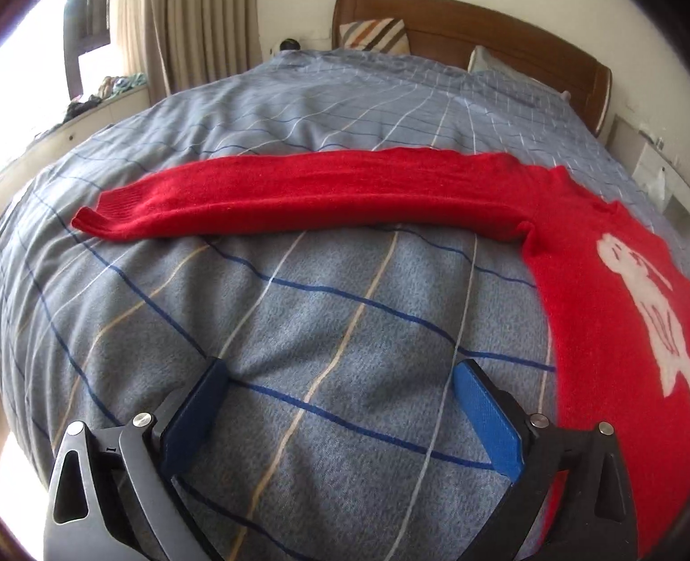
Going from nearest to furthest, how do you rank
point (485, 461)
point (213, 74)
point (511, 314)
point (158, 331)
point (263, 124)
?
point (485, 461) < point (158, 331) < point (511, 314) < point (263, 124) < point (213, 74)

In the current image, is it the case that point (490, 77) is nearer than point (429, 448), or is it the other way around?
point (429, 448)

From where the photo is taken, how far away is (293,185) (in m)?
0.17

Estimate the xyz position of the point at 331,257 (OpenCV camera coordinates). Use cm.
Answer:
(-0.7, -1.1, 13.5)

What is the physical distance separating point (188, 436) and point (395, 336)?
0.08 m

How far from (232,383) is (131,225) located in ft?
0.42

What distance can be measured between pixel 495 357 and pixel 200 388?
112mm

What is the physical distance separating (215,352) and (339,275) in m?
0.06

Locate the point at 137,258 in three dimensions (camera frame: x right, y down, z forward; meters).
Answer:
(-0.114, -0.013, 0.120)

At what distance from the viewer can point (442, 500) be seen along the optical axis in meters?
0.07

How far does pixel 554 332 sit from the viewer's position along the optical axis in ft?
0.35

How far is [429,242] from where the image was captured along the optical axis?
0.14 m

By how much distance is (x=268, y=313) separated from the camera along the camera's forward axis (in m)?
0.11

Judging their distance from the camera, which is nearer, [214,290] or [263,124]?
[214,290]

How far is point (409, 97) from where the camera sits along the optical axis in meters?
0.46

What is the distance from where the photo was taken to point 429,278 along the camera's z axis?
12.4cm

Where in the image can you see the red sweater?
(601, 309)

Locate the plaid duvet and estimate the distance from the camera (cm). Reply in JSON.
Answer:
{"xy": [324, 326], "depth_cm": 11.0}

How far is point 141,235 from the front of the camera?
5.18 inches
